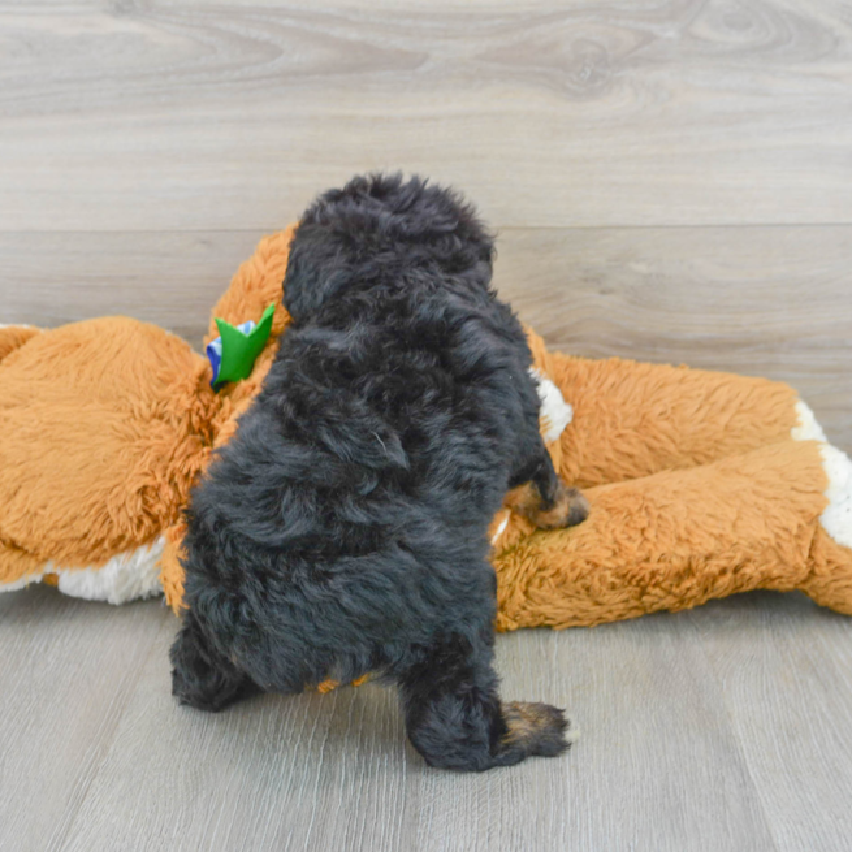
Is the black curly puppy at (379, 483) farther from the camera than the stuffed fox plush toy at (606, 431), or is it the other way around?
the stuffed fox plush toy

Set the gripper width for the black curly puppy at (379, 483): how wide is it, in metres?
0.209 m

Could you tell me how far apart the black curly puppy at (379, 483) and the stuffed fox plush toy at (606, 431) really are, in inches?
11.4 in

